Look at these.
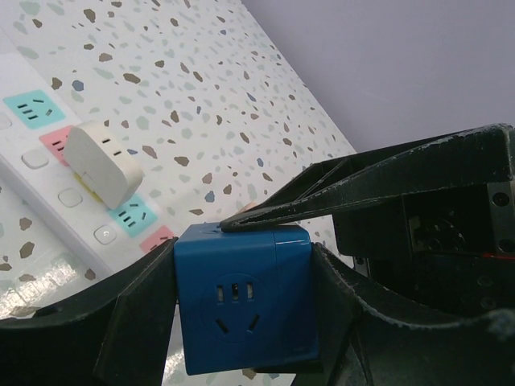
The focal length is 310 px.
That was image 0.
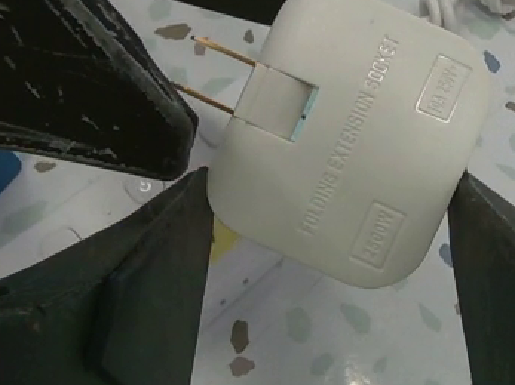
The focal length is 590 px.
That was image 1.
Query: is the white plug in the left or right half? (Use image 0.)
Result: left
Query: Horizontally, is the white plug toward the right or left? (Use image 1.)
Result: right
